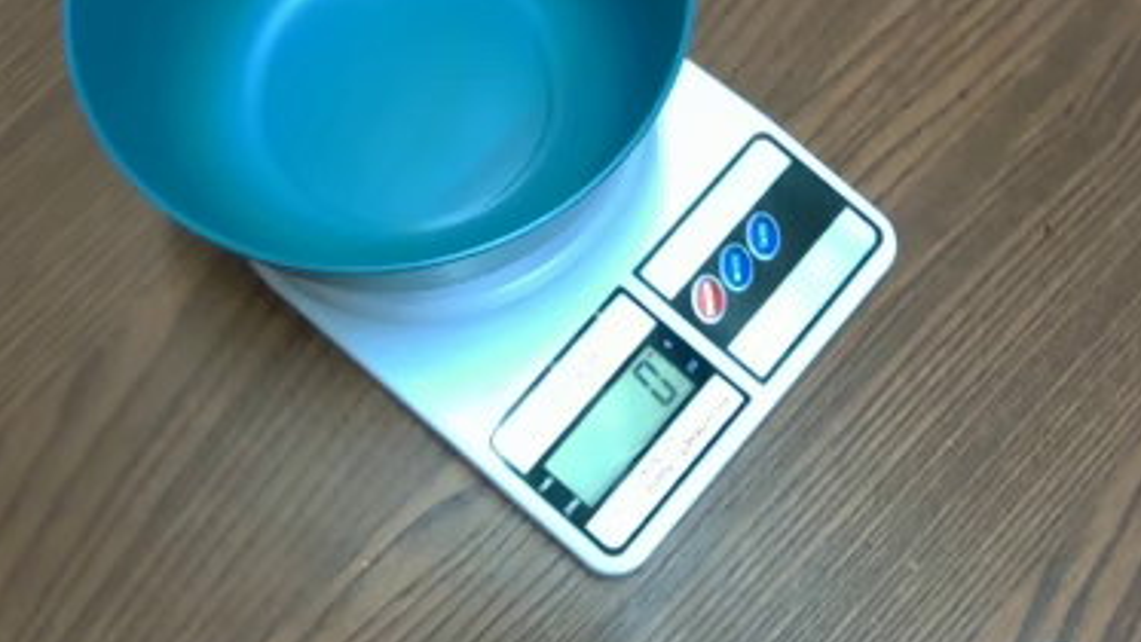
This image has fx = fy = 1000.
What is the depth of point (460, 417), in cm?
31.2
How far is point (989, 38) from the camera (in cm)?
36.3
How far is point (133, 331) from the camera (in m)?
0.345
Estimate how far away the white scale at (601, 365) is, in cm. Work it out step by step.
True size ≈ 15.0 cm
Edges: (438, 430), (735, 96)
Size in pixels = sqrt((735 - 438)^2 + (430 - 96)^2) = 447 px
Depth = focal length * true size / size in pixels = 1000 * 15.0 / 447 = 33.6 cm
